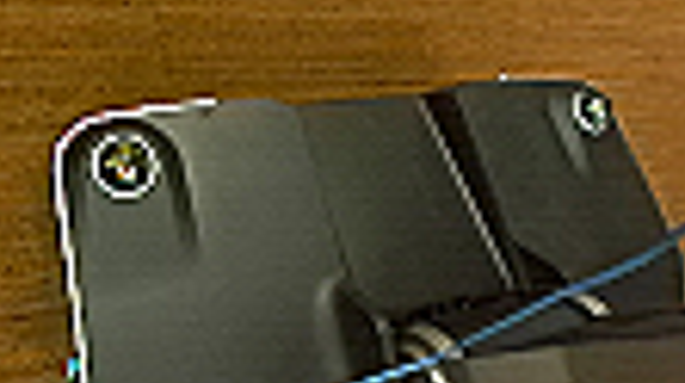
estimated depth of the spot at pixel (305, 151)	52.7cm.
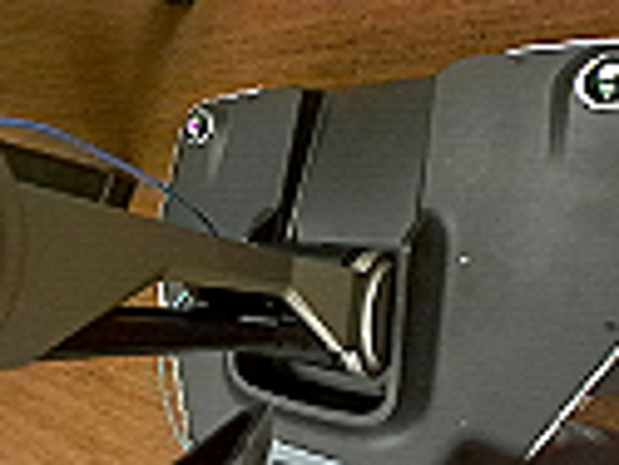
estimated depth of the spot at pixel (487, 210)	44.0cm.
